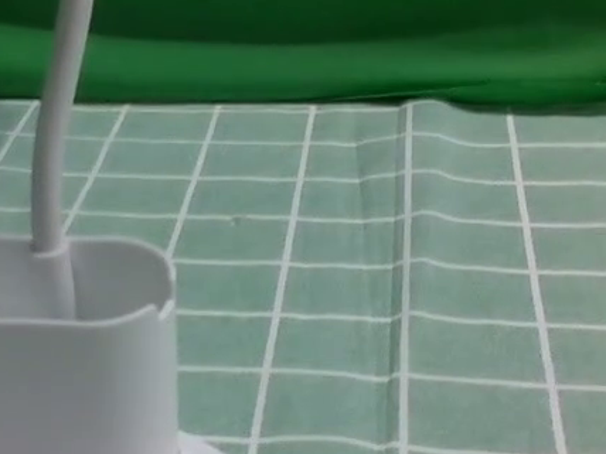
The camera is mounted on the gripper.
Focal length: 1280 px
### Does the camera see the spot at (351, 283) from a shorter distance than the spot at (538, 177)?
yes

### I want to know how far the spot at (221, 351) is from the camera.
46.0 centimetres

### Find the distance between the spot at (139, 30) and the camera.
66.5 centimetres

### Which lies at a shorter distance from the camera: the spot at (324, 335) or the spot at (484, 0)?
the spot at (324, 335)

